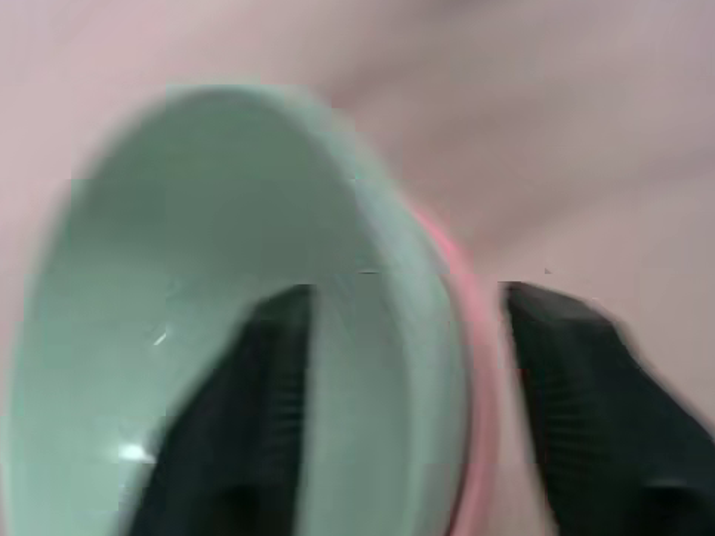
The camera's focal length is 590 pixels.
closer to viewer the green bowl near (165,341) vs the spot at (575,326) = the spot at (575,326)
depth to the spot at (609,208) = 17.3 cm
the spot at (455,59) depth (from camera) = 21.6 cm
